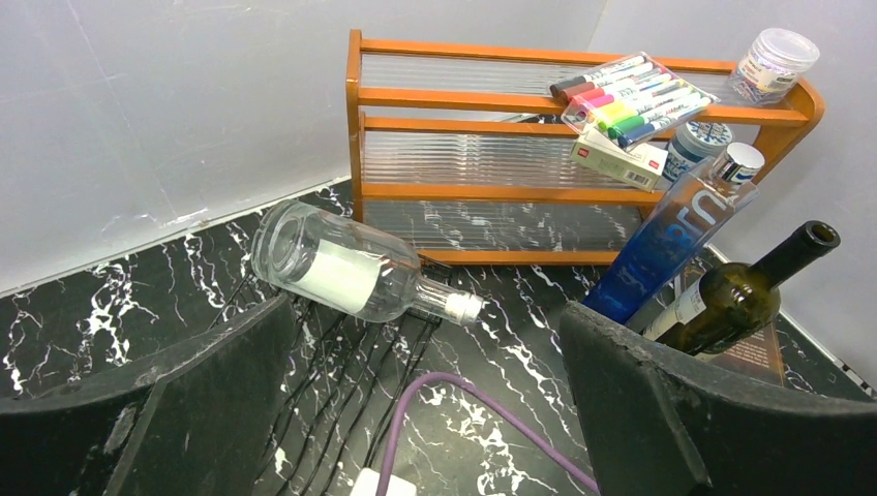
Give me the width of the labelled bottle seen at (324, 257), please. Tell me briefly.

Just about 88mm.

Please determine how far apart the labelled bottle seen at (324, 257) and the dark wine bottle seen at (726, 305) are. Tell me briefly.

About 410mm, straight-line.

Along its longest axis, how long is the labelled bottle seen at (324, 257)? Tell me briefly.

Somewhere around 231mm.

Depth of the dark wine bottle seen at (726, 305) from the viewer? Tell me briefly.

About 448mm.

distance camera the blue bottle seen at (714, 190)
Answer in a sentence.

Its depth is about 413mm.

